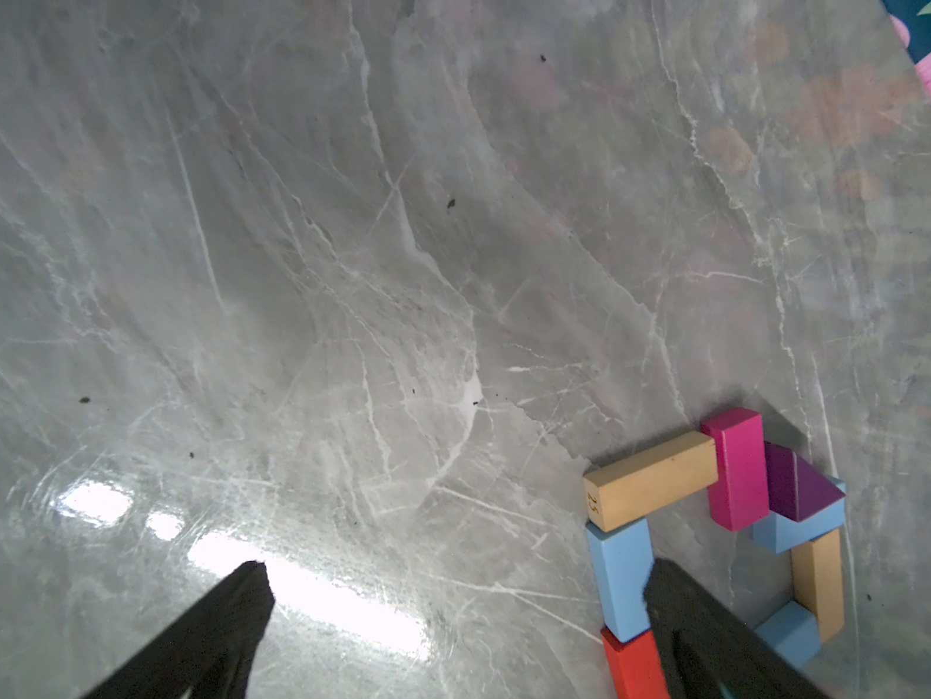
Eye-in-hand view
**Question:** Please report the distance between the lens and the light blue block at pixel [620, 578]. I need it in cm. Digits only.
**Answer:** 20.6

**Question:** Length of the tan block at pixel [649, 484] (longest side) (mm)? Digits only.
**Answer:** 78

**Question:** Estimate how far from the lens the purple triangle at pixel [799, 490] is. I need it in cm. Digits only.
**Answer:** 22.0

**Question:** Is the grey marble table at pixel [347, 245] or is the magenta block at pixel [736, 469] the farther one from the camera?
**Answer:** magenta block

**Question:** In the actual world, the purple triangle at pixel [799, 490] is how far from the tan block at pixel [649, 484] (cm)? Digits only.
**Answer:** 9.2

